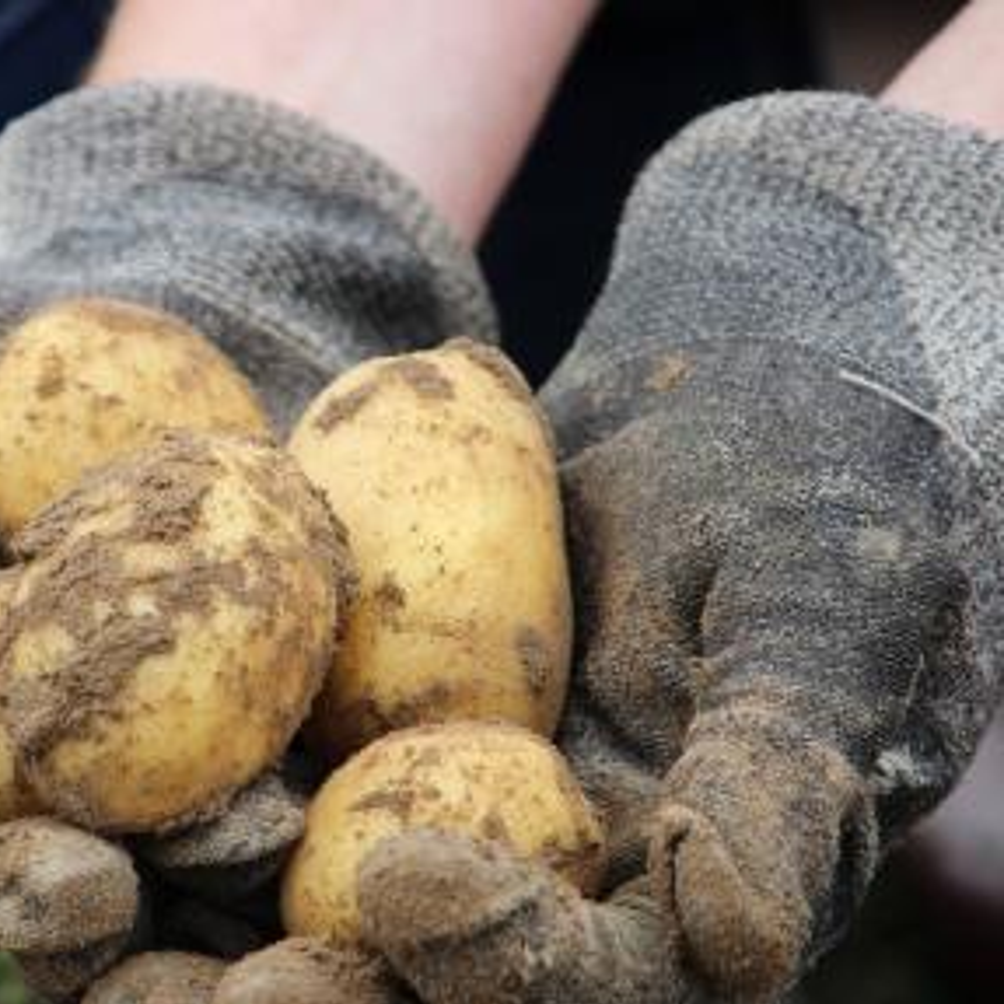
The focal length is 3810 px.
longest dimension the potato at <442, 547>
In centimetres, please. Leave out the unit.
6.2

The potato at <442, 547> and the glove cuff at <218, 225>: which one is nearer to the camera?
potato

